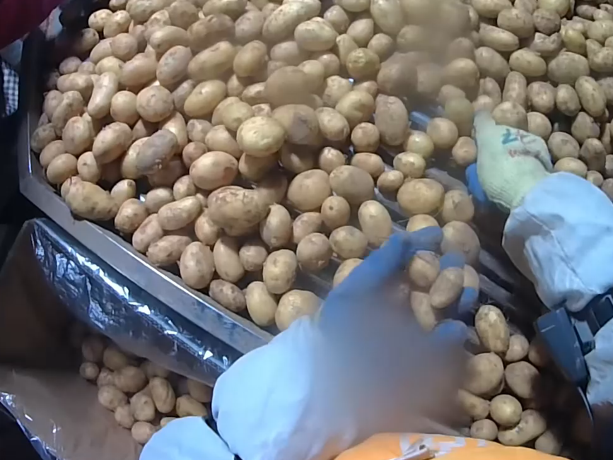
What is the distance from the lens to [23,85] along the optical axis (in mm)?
482

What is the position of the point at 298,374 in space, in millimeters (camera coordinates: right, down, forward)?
(-7, 110, 283)

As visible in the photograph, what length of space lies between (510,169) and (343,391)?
273 millimetres

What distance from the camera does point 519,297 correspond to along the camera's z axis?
17.54 inches

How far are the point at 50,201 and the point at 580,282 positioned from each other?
0.597 metres

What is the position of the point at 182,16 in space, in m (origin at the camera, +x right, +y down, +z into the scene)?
(-0.177, -0.299, 0.461)

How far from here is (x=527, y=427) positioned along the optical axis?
0.369m

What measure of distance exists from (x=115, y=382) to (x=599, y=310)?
73.1cm

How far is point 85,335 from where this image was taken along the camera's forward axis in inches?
25.91

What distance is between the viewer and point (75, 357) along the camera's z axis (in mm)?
630

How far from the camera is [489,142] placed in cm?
38.3

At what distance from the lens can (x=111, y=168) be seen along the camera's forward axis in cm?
46.3

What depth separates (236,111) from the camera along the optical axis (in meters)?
0.428

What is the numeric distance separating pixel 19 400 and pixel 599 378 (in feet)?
2.281

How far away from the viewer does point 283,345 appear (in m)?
0.307

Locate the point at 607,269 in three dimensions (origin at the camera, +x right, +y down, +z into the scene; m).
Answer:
(0.246, 0.026, 0.247)

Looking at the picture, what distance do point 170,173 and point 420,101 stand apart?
13.07 inches
